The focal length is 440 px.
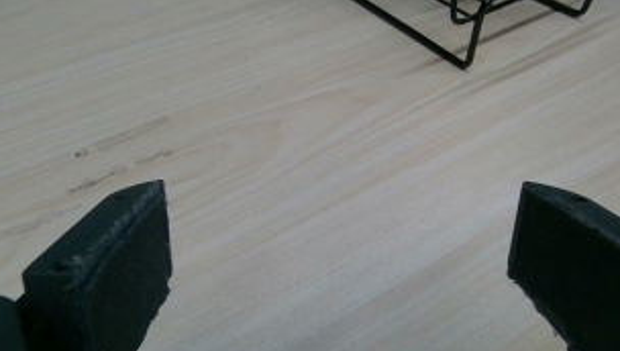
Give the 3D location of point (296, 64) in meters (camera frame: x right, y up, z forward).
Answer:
(-0.008, 0.069, 0.277)

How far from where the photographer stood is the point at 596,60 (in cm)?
26.8

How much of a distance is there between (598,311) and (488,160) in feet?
0.480

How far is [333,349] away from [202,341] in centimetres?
4.8

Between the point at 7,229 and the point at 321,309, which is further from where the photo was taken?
the point at 7,229

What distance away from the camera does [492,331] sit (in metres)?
0.160

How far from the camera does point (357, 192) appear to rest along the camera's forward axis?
8.10 inches

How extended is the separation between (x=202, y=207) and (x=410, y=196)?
0.096 metres

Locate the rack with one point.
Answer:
(466, 29)

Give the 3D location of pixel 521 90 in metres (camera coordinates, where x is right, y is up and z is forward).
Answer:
(0.119, 0.048, 0.251)

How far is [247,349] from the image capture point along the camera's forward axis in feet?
0.521

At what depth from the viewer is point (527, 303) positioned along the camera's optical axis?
0.547 ft

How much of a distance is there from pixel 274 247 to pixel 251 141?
0.067 m

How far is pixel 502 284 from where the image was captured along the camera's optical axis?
172 millimetres

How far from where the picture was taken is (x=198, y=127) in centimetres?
24.1

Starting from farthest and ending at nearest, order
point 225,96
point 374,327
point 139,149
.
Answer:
1. point 225,96
2. point 139,149
3. point 374,327

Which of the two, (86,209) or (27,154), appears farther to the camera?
(27,154)

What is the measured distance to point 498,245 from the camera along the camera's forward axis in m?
0.184
